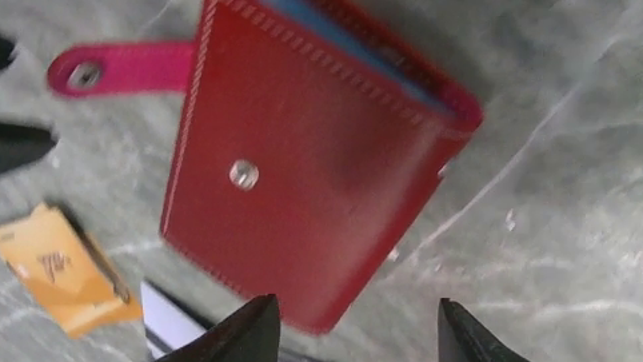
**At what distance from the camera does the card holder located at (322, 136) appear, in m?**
0.161m.

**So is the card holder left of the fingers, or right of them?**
Left.

